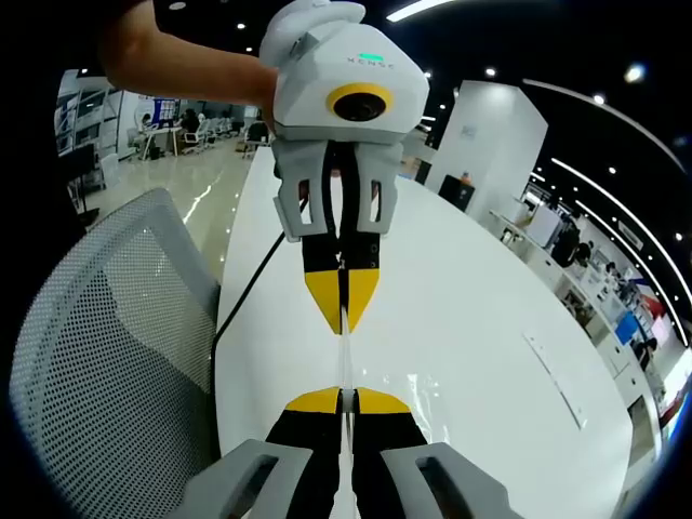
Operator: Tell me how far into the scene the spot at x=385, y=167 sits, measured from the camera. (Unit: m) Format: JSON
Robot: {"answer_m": 0.130}
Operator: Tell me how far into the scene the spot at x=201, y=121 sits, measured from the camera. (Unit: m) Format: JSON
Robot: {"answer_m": 3.403}
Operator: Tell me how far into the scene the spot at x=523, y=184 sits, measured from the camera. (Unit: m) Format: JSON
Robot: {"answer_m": 2.104}
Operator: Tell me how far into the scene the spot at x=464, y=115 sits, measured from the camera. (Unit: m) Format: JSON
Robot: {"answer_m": 2.098}
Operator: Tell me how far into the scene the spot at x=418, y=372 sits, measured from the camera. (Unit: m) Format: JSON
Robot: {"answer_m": 0.270}
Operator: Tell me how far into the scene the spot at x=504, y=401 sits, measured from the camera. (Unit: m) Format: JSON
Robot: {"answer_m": 0.249}
